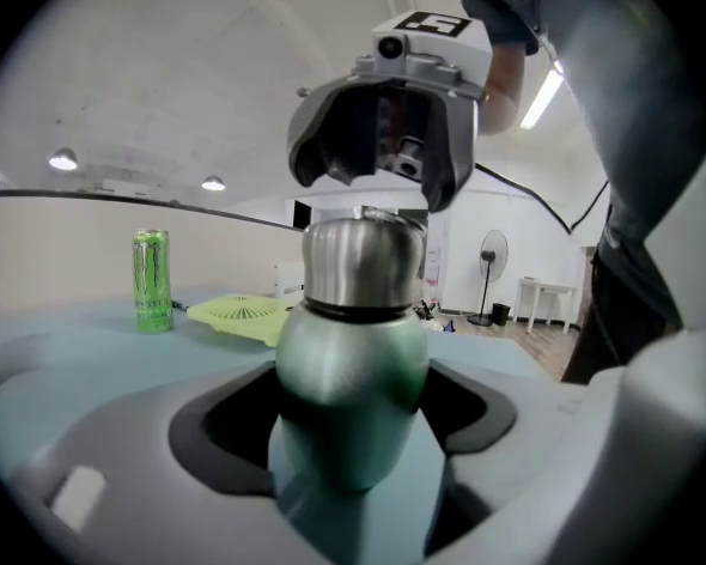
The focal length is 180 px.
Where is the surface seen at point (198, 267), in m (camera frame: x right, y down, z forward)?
(-0.495, -0.046, 0.464)

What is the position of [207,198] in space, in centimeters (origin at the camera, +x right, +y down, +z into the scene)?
(-413.4, -241.6, 395.6)

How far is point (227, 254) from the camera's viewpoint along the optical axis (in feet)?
1.859

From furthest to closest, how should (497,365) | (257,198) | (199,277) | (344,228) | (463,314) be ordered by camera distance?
(257,198) > (463,314) > (199,277) > (497,365) > (344,228)

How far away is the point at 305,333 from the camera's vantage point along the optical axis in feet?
0.265

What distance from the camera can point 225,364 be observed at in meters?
0.157

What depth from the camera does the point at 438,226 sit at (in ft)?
9.603

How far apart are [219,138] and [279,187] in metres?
1.793

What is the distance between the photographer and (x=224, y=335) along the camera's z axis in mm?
215

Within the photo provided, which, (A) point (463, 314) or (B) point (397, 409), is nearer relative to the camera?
(B) point (397, 409)

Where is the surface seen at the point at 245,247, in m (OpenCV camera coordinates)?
(-0.423, -0.139, 0.637)

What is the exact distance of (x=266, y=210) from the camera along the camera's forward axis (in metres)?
4.227

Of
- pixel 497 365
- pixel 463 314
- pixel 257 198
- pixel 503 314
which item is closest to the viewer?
pixel 497 365

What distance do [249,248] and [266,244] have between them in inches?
3.77

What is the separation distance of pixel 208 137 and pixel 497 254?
599.3cm

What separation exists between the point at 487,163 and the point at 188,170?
21.966 feet

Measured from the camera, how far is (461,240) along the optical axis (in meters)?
2.732

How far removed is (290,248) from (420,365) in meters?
0.912

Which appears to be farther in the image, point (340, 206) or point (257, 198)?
point (340, 206)

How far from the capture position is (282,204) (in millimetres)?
4173

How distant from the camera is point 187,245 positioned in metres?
0.421

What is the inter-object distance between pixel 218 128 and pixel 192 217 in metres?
4.135

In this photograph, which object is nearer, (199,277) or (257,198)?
(199,277)
